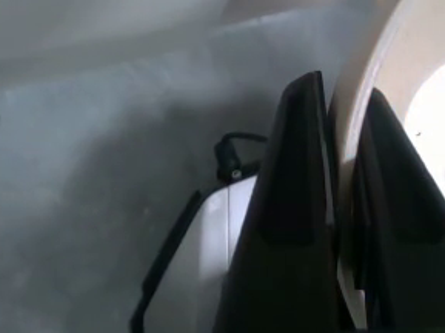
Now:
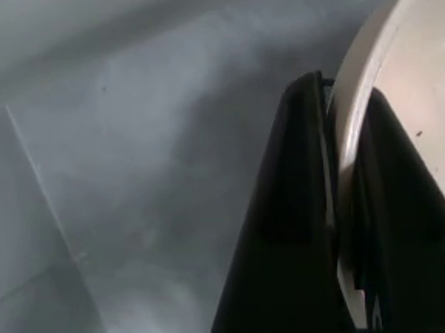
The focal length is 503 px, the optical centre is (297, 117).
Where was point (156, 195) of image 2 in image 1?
[36, 233]
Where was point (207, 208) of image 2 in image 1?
[89, 252]
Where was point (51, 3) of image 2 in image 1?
[25, 24]
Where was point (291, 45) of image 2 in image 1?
[196, 102]
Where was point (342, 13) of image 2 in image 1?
[245, 80]
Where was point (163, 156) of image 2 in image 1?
[51, 194]
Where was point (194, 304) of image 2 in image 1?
out of view
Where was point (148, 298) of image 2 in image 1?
out of view
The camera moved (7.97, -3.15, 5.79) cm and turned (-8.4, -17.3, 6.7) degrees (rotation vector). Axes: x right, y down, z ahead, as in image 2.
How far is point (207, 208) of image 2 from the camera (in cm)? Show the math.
In image 1: (89, 252)
Lens distortion: small
With the camera's turn undone = (89, 252) rotated by (8.4, 17.3, -6.7) degrees = (266, 181)
Disparity in x = 266 − 207 = 59 px
Pixels from centre = 266 − 297 = -31 px
Depth = (focal length × move right − pixels from centre × move ahead) ÷ disparity = (503 × 7.97 − (-31) × 5.79) ÷ 59 = (4008.91 − (-179.49)) ÷ 59 = 4188.4 ÷ 59 = 71.0 cm
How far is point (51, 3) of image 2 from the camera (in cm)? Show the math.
In image 1: (25, 24)
Lens distortion: small
With the camera's turn undone = (25, 24) rotated by (8.4, 17.3, -6.7) degrees = (181, -19)
Disparity in x = 181 − 51 = 130 px
Pixels from centre = 181 − 297 = -116 px
Depth = (focal length × move right − pixels from centre × move ahead) ÷ disparity = (503 × 7.97 − (-116) × 5.79) ÷ 130 = (4008.91 − (-671.64)) ÷ 130 = 4680.55 ÷ 130 = 36.0 cm
